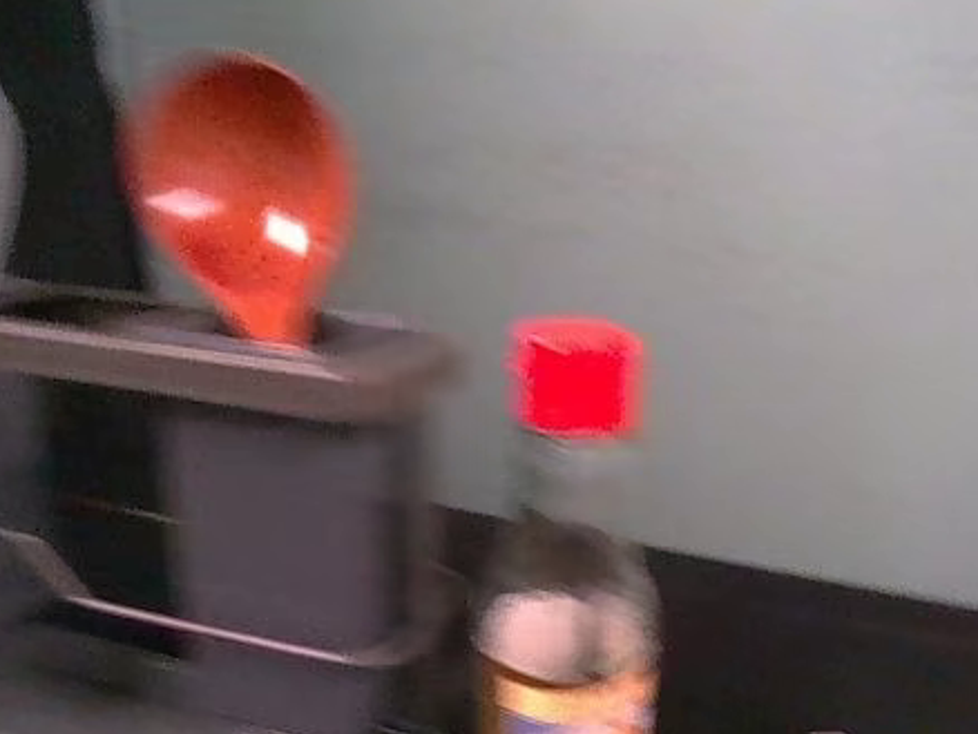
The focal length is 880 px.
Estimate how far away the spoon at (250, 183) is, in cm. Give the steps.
True span: about 7.0 cm
Opposite edges: (164, 88), (330, 272)
Span in pixels = sqrt((330 - 164)^2 + (272 - 88)^2) = 248 px
Distance from the camera = focal length * true span / span in pixels = 880 * 7.0 / 248 = 24.8 cm
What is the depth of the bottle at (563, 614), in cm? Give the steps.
True span: about 4.7 cm
Opposite edges: (481, 614), (655, 614)
Span in pixels = 655 - 481 = 174 px
Distance from the camera = focal length * true span / span in pixels = 880 * 4.7 / 174 = 23.8 cm
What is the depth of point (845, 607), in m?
0.448
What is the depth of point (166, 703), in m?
0.336
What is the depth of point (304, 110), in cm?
25.1
